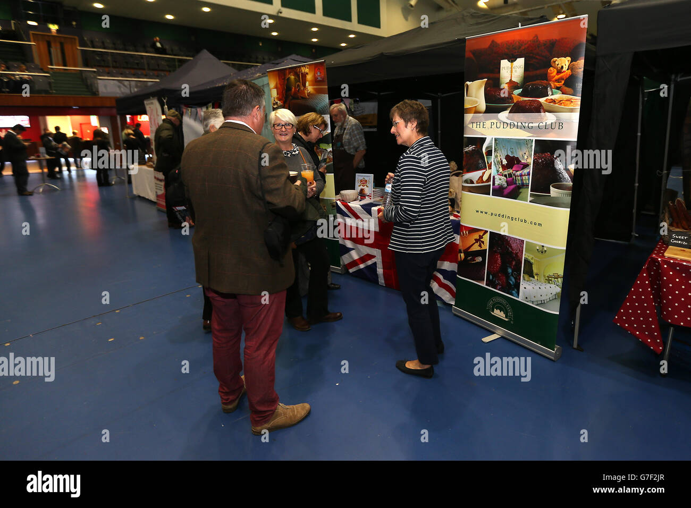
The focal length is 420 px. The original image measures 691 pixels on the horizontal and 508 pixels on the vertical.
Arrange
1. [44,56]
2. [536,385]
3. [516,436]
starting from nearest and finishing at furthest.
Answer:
1. [516,436]
2. [536,385]
3. [44,56]

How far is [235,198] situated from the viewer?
5.39ft

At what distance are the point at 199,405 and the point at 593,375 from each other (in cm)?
222

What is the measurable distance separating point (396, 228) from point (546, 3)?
15.2m

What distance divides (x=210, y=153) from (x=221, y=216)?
25 cm

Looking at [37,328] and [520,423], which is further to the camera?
[37,328]

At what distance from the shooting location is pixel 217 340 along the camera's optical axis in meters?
1.99

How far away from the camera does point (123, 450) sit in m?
1.93

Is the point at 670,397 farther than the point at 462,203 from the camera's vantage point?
No

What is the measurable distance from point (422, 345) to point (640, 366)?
1.33 metres

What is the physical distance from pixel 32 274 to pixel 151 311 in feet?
6.42

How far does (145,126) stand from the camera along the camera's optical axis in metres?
18.2

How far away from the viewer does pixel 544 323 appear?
2.53m

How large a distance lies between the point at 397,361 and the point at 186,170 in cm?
163

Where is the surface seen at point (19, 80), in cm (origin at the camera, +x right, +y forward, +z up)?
(-968, 1234, 515)

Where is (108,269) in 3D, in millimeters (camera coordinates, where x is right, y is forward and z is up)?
(-2556, 4480, -169)

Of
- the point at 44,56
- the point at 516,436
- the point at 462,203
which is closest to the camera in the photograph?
the point at 516,436

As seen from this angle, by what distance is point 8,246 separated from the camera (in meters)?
5.38

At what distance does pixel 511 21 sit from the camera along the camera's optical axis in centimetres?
334

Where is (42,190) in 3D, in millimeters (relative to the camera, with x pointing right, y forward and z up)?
(-7358, 10094, 1541)

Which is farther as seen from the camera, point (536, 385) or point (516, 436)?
point (536, 385)

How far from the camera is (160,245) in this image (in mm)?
5371

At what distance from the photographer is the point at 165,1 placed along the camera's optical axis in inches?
488
